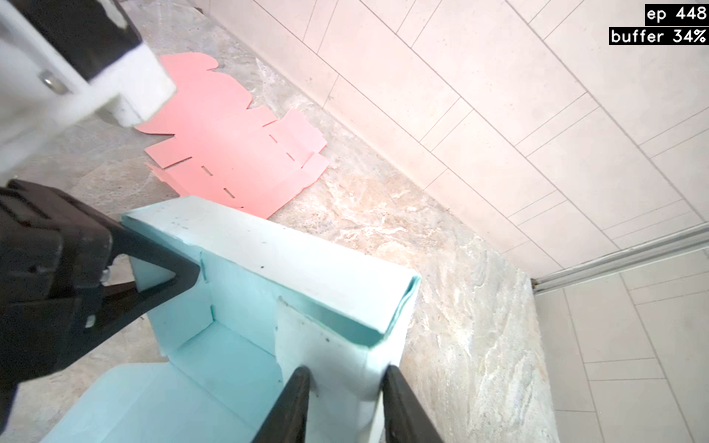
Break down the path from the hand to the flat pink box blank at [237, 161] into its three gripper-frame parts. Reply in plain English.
Looks like 16.6 cm to the left, 1.0 cm up and 35.9 cm forward.
